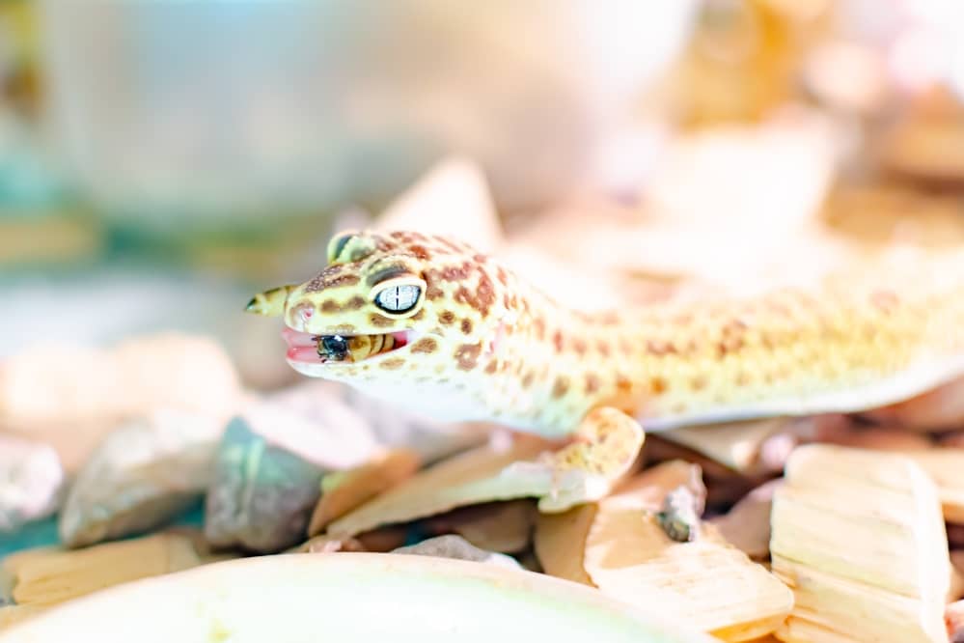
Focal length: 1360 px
What depth would a depth sensor at the camera report for the wood chip at column 457, row 486 (millimetres)? Digits only. 156
